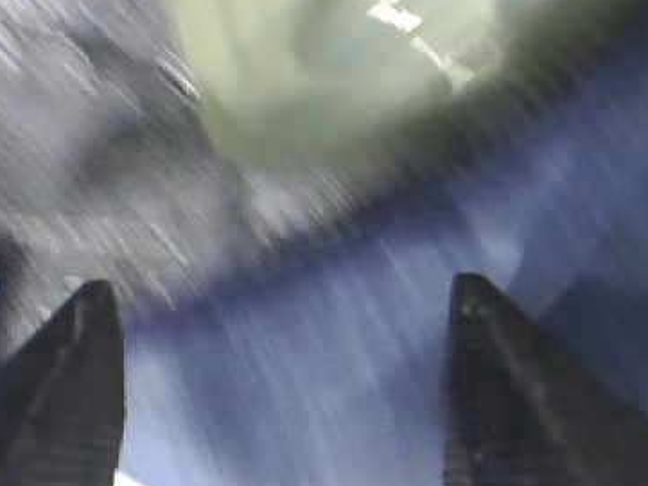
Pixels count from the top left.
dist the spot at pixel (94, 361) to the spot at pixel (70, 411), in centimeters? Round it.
roughly 1 centimeter
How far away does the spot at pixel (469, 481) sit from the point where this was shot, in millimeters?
It's 107 millimeters away.
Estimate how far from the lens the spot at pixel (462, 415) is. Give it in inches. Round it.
Its depth is about 4 inches.
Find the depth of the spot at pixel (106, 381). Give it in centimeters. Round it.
11 centimeters, roughly.
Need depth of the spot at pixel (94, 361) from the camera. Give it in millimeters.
Roughly 103 millimeters.
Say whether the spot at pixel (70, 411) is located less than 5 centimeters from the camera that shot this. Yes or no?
No
